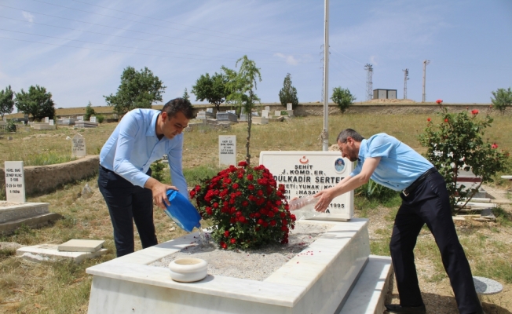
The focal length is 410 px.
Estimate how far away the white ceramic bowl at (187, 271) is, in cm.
209.2
